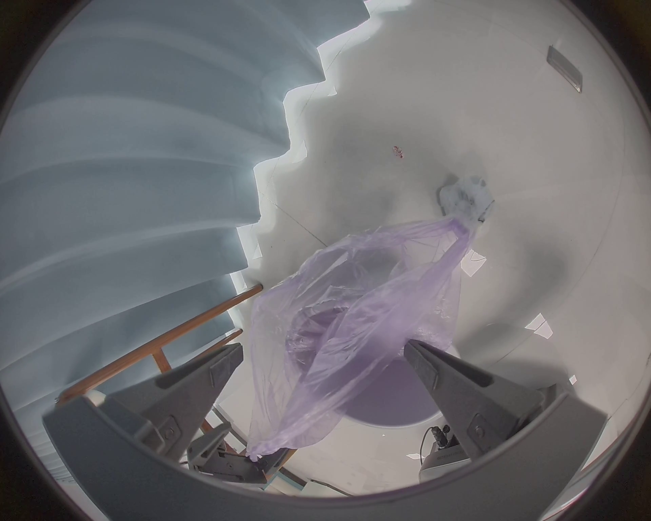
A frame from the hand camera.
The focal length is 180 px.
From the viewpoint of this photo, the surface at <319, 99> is 13.3 in away.
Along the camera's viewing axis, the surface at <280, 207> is 18.1 in out.
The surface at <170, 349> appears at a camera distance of 18.6 in.
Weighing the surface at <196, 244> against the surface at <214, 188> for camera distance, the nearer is the surface at <214, 188>.
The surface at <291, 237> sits 18.5 in from the camera.
